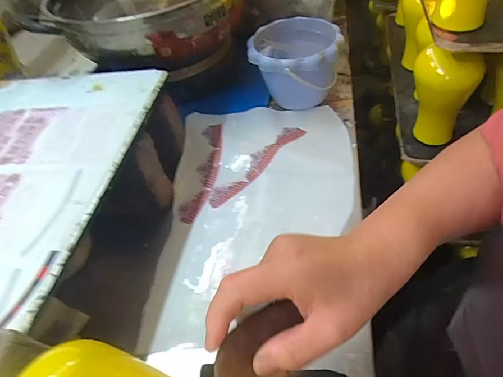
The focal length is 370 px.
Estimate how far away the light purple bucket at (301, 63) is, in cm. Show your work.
Endpoints: (247, 40), (343, 40)
Actual size ≈ 17.5 cm
Apparent size = 343 - 247 = 96 px
Depth = focal length × actual size / apparent size = 370 × 17.5 / 96 = 67.4 cm
